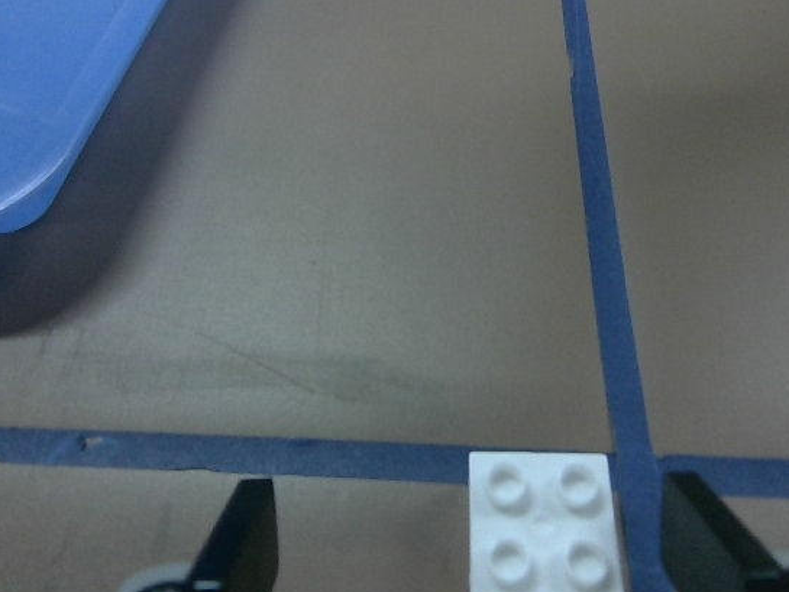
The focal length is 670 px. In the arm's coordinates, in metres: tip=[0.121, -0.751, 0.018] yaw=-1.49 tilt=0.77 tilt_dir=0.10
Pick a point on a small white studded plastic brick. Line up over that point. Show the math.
Small white studded plastic brick: pixel (543, 520)
Where the gripper would land: (465, 495)
Offset right in the image ≈ 0.016 m
Offset up in the image ≈ -0.009 m
Image right, in the arm's axes = (cos(yaw), sin(yaw)) = (cos(-1.49), sin(-1.49)) = (0.081, -0.997)
Image up, in the arm's axes = (-sin(yaw), cos(yaw)) = (0.997, 0.081)
Move = offset right * image right + offset up * image up = 0.016 * (0.081, -0.997) + (-0.009) * (0.997, 0.081) = (-0.008, -0.017) m
Goal = tip + move = (0.121, -0.751) + (-0.008, -0.017) = (0.113, -0.768) m
Length of the move = sqrt((-0.008)^2 + (-0.017)^2) = 0.019 m
Lined up already (within 0.02 m)? 0.019 < 0.02, so yes
